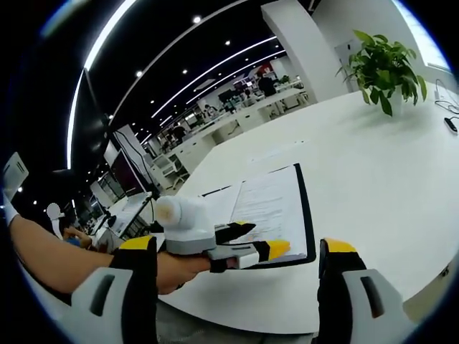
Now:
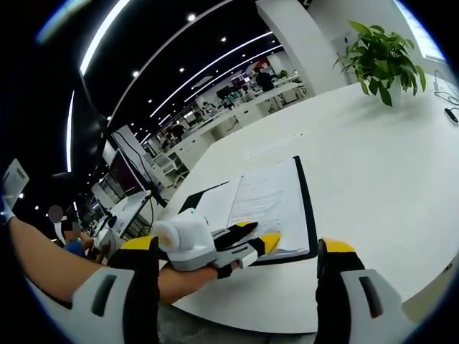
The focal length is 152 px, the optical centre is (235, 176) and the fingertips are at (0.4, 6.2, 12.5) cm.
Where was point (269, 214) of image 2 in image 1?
[269, 219]
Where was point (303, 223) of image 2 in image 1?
[301, 228]
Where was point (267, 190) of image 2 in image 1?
[268, 196]
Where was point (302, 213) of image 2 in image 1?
[301, 219]
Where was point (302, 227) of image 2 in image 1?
[301, 233]
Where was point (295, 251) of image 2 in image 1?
[295, 255]
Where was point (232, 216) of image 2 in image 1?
[233, 220]
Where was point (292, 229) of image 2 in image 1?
[291, 234]
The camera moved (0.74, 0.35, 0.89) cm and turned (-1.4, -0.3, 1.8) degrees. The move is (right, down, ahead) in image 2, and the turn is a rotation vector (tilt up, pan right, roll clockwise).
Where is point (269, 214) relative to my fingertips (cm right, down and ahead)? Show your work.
Match in image 1: (269, 219)
Lens distortion: small
Corrected for the turn = (269, 219) rotated by (1.4, 0.3, -1.8) degrees = (271, 214)
Disparity in x = 271 − 269 = 2 px, too small to triangulate
Depth ≈ 31.0 cm
Right of the camera ≈ 7.2 cm
Down from the camera ≈ 8.2 cm
Offset = (right, down, depth) − fingertips = (7.2, 8.2, 31.0) − (0.4, 6.2, 12.5) = (6.8, 2.0, 18.5) cm
Between the fingers? no
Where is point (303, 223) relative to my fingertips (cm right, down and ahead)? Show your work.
Match in image 1: (301, 228)
Lens distortion: too large to triangulate
Depth ≈ 24.5 cm
Right of the camera ≈ 12.2 cm
Down from the camera ≈ 8.5 cm
Offset = (right, down, depth) − fingertips = (12.2, 8.5, 24.5) − (0.4, 6.2, 12.5) = (11.8, 2.3, 12.0) cm
Between the fingers? no
